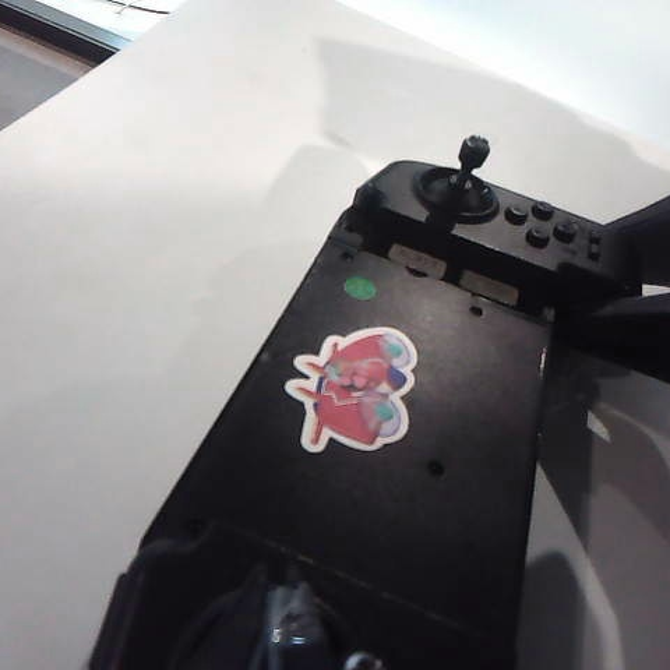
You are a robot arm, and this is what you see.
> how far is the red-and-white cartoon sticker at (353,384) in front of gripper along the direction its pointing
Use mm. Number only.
78
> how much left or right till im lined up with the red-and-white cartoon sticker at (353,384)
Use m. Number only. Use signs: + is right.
+0.013
